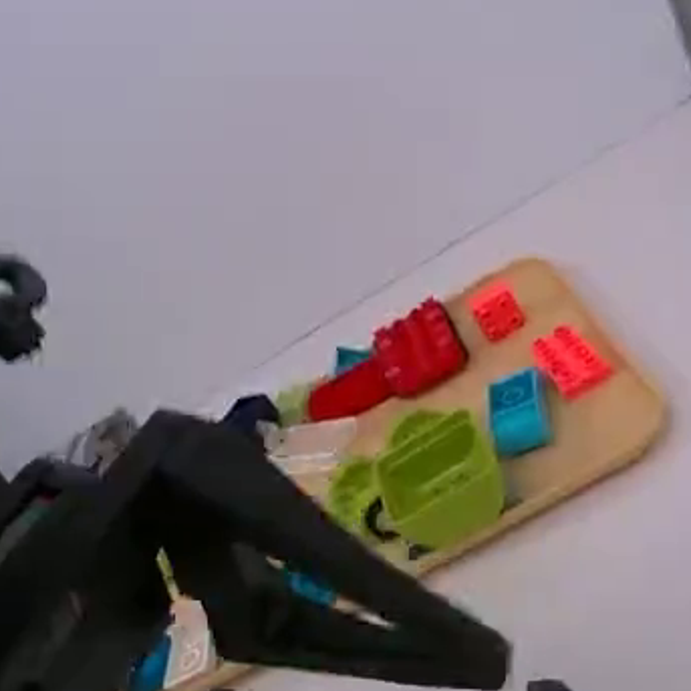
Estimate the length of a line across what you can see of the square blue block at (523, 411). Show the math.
Actual span ≈ 3.3 cm
Opposite edges: (491, 418), (546, 407)
Span in pixels = √((546 − 491)² + (418 − 407)²) = 56 px
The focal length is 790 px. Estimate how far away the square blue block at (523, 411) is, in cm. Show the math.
Distance = focal length × actual span / span in pixels = 790 × 3.3 / 56 = 46.6 cm
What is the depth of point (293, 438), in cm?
61.0
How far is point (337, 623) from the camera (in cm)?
18.3
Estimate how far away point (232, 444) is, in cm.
16.8
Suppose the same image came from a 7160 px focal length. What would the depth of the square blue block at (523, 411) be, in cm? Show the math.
Distance = focal length × actual span / span in pixels = 7160 × 3.3 / 56 = 421.9 cm
